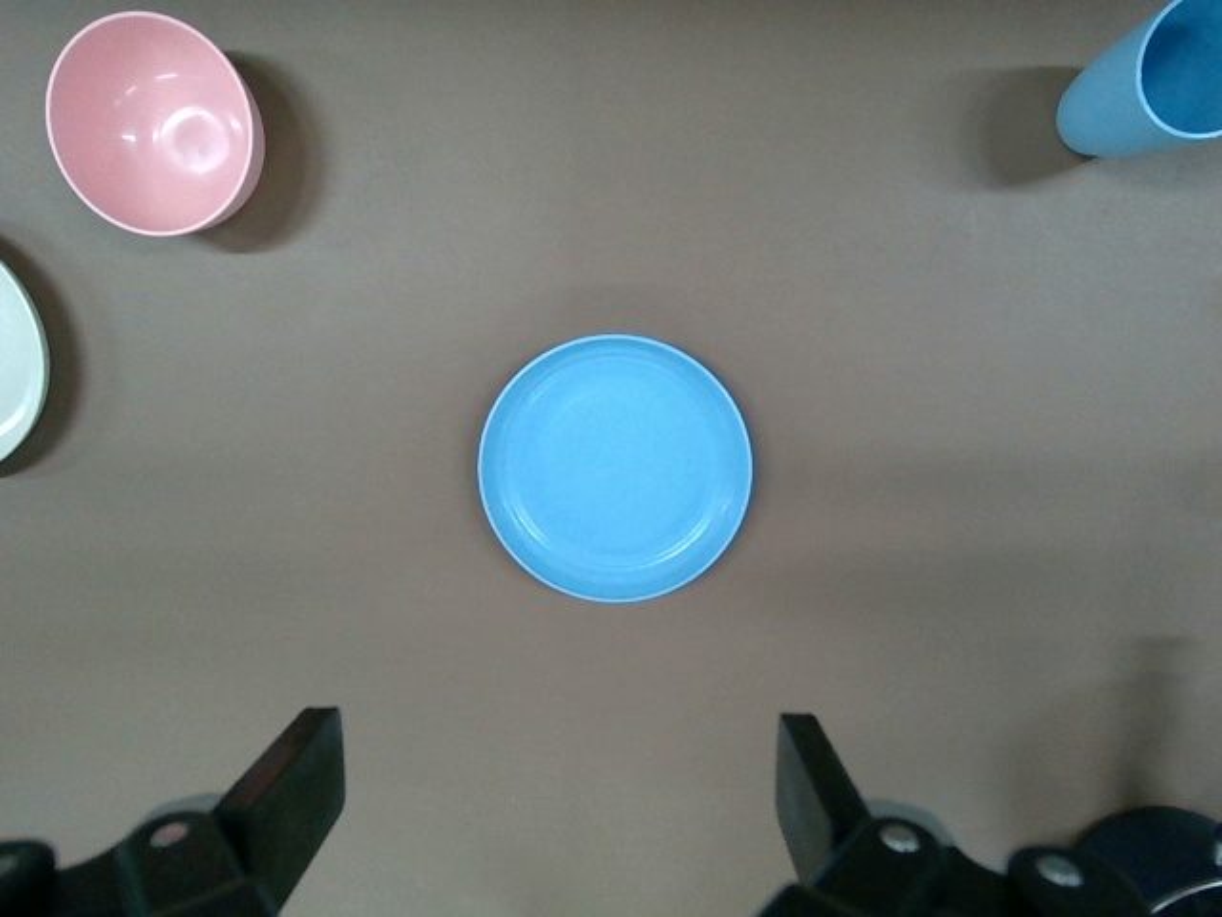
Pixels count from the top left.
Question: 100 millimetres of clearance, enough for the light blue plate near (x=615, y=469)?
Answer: no

